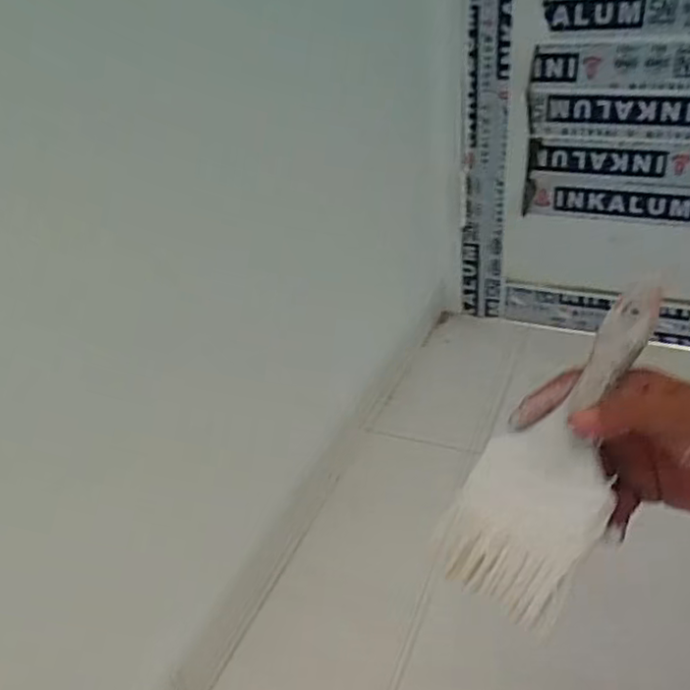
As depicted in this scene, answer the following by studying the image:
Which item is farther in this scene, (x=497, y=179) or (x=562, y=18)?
(x=497, y=179)

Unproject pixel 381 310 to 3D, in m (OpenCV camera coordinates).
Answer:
(0.075, -0.071, 1.363)

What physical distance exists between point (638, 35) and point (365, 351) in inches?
28.94

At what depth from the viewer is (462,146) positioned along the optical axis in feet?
3.773

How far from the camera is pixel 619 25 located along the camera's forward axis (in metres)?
0.996

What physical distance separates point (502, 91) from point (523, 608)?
942mm

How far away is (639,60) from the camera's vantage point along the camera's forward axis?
1.012 m

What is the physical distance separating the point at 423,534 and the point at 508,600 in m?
0.610

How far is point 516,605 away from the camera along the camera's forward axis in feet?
1.152

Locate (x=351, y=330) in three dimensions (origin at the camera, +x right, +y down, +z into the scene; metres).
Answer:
(0.013, -0.029, 1.373)

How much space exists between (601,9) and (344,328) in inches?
27.90

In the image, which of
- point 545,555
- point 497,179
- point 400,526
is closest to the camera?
point 545,555

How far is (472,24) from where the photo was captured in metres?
1.052

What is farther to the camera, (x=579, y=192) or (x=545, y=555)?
(x=579, y=192)

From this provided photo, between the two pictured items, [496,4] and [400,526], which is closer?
[400,526]

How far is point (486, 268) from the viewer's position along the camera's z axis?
4.226ft

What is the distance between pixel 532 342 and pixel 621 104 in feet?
1.442

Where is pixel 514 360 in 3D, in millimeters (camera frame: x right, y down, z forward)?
(311, 28, 1228)

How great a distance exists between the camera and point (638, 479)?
40.0cm

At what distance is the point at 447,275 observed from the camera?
133.2 centimetres

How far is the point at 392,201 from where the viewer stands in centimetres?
122.2

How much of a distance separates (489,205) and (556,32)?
0.984 feet

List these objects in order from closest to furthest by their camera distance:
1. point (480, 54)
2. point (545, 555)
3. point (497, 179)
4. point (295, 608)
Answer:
point (545, 555) < point (295, 608) < point (480, 54) < point (497, 179)
